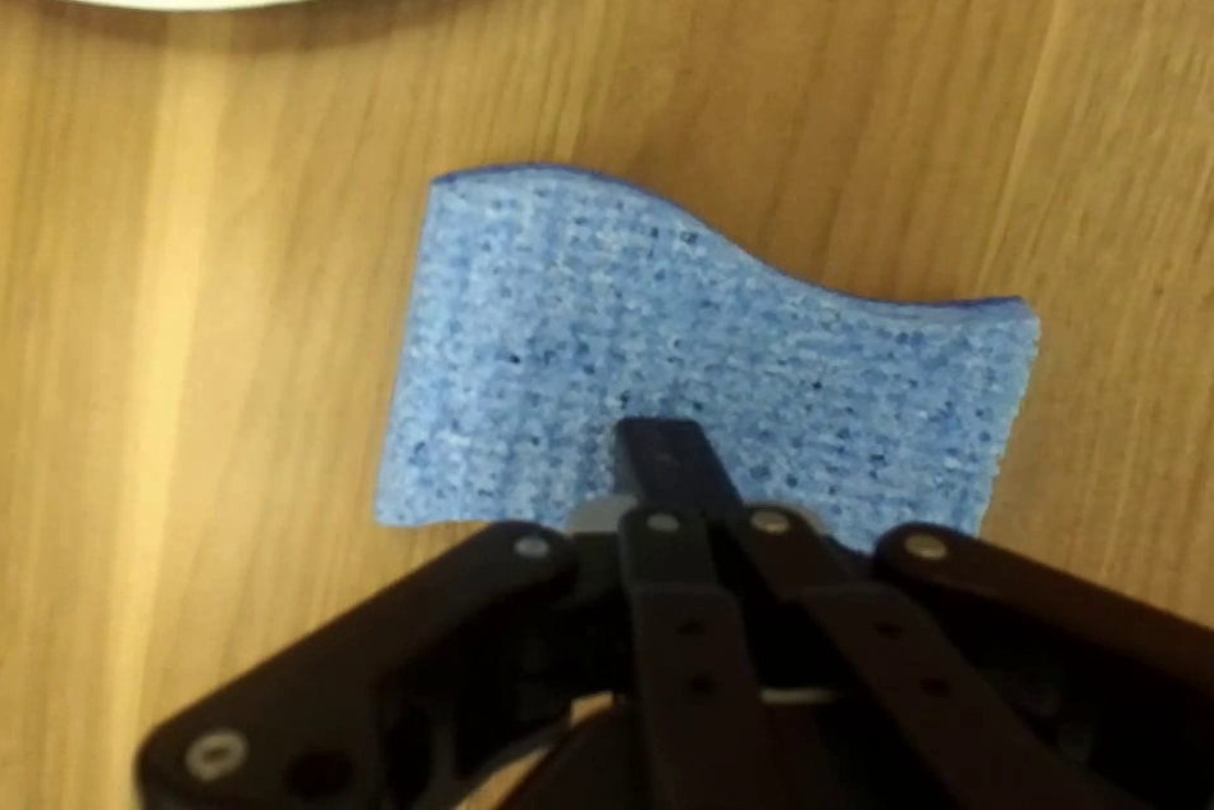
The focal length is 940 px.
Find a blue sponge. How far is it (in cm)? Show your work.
Position in the image: (594, 314)
Edge pixels: (406, 333), (1006, 438)
Size in pixels = sqrt((1006 - 406)^2 + (438 - 333)^2) = 609 px
Physical size: about 11.7 cm
Depth = focal length * physical size / size in pixels = 940 * 11.7 / 609 = 18.1 cm
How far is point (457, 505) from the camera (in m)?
0.183
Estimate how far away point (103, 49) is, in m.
0.181
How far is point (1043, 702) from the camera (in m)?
0.107
